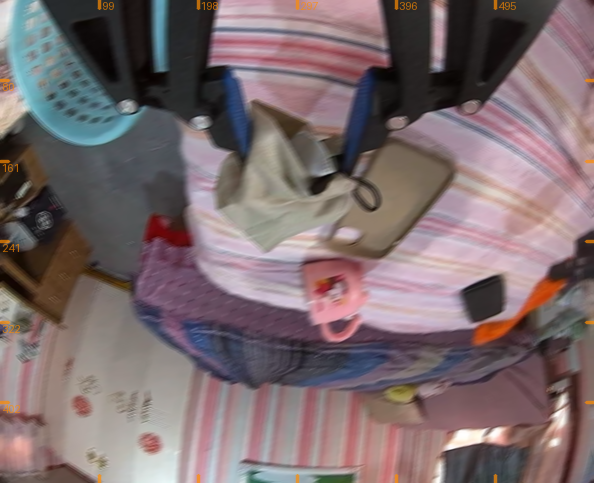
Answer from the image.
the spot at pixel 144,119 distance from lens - 0.7 metres
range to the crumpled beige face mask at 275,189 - 0.1 metres
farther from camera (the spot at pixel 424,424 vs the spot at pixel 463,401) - the spot at pixel 424,424
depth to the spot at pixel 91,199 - 1.1 metres
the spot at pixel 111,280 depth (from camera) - 2.0 metres
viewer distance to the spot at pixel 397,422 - 2.1 metres
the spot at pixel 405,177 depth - 0.2 metres
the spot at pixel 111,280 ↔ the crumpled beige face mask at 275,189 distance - 2.7 metres
